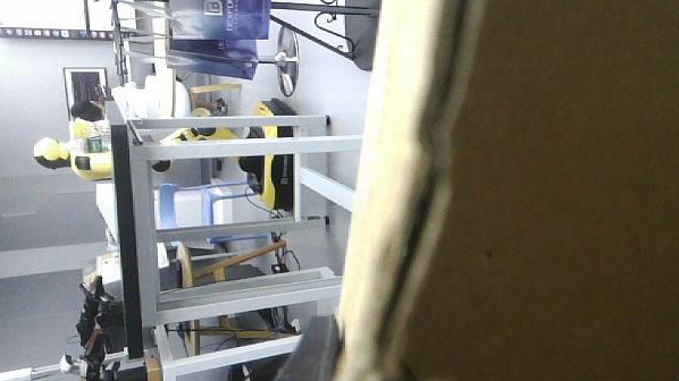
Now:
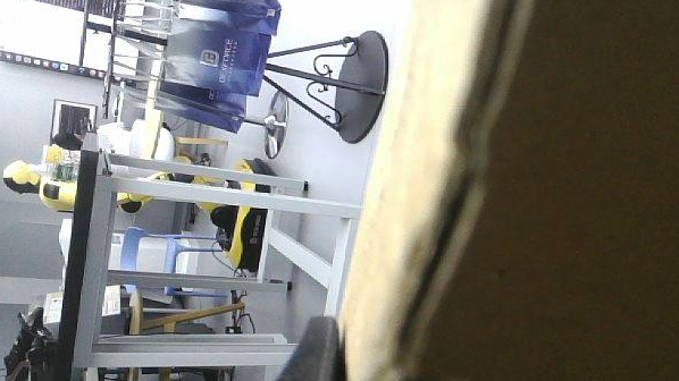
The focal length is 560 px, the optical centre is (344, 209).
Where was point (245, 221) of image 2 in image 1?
[273, 164]
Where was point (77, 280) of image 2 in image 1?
[131, 249]
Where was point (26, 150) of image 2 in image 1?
[45, 122]
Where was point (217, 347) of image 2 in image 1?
[268, 290]
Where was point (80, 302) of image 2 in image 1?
[137, 269]
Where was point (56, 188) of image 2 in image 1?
[86, 159]
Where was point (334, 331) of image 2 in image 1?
on the gripper
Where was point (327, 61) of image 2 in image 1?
out of view
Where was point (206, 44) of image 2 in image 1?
out of view
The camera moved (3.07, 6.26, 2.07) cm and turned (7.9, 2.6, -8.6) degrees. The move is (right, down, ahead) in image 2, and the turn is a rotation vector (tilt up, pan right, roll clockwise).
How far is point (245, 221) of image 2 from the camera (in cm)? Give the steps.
Match in image 1: (273, 164)
Lens distortion: small
With the camera's turn undone = (273, 164) rotated by (-7.9, -2.6, 8.6) degrees = (249, 229)
Parallax in y = 229 - 221 = 8 px, too small to triangulate
Depth ≈ 434.1 cm
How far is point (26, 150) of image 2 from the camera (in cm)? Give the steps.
Match in image 1: (45, 122)
Lens distortion: small
With the camera's turn undone = (45, 122) rotated by (-7.9, -2.6, 8.6) degrees = (28, 153)
Parallax in y = 153 - 150 = 3 px, too small to triangulate
Depth ≈ 515.3 cm
